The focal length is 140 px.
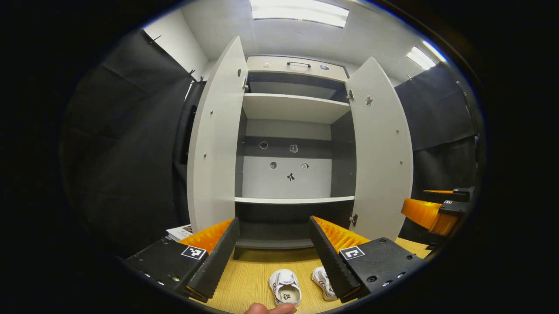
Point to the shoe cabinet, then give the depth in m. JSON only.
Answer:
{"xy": [290, 148], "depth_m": 0.766}

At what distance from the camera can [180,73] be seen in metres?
0.747

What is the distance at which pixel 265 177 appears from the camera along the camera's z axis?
29.08 inches

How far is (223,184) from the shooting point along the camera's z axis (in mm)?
356

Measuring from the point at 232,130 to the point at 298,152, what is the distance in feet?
1.391

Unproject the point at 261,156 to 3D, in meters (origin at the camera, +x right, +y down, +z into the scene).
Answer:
(-0.088, -0.010, 0.751)

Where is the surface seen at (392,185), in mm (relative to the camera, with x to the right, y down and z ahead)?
(331, 89, 294)

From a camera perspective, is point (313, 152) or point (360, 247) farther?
point (313, 152)

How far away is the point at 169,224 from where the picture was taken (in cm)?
62.7

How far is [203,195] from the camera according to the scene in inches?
9.34

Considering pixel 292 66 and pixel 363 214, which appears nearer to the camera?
pixel 363 214

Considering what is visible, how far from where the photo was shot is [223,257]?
80mm

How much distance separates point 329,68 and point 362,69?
9.29 inches

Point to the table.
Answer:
[249, 275]

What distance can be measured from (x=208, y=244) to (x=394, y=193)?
0.439 m

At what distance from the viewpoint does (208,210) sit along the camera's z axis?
0.247m

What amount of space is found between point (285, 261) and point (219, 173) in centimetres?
50.7

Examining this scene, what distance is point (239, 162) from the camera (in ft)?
2.071
